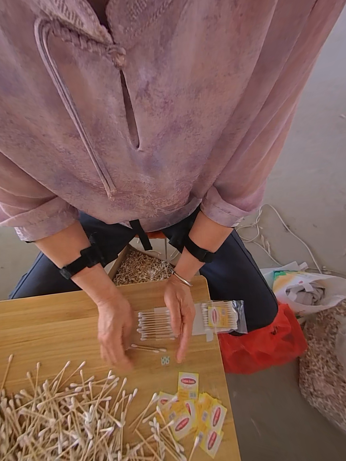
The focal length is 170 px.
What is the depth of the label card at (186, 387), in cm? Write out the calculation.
Opposite edges: (187, 372), (187, 400)
Actual size: about 5.5 cm
Apparent size = 400 - 372 = 28 px
Depth = focal length * actual size / apparent size = 170 * 5.5 / 28 = 33.4 cm
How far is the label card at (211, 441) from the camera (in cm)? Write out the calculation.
Opposite edges: (220, 430), (213, 458)
Actual size: about 5.2 cm
Apparent size = sqrt((220 - 213)^2 + (458 - 430)^2) = 29 px
Depth = focal length * actual size / apparent size = 170 * 5.2 / 29 = 30.5 cm
